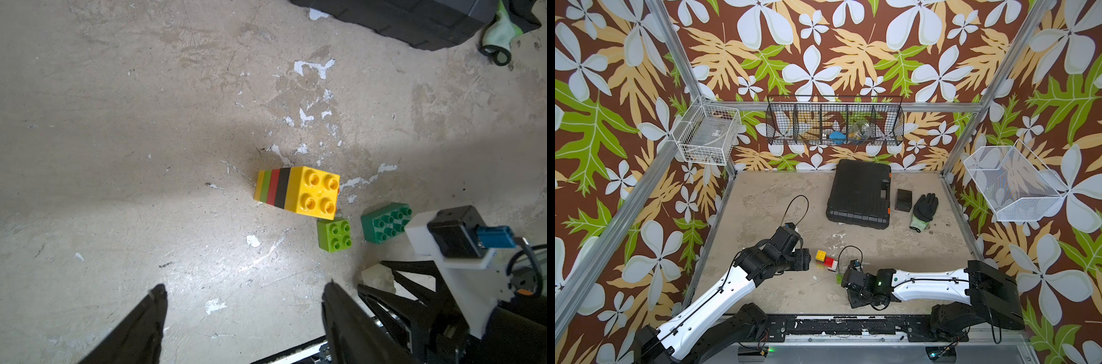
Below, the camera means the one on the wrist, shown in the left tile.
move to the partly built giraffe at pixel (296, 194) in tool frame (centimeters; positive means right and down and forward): [+3, -1, +7]
